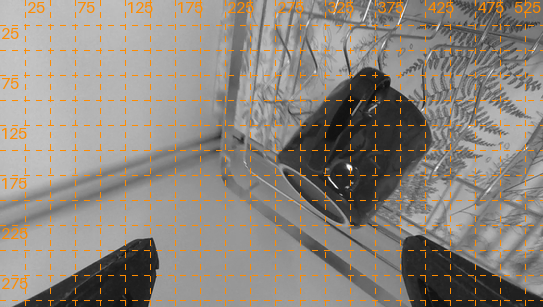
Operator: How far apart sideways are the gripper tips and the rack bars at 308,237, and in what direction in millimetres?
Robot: right by 39 mm
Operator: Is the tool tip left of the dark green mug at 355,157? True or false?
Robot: true
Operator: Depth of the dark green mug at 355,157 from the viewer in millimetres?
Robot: approximately 177 mm
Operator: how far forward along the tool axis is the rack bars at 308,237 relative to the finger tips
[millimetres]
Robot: approximately 191 mm
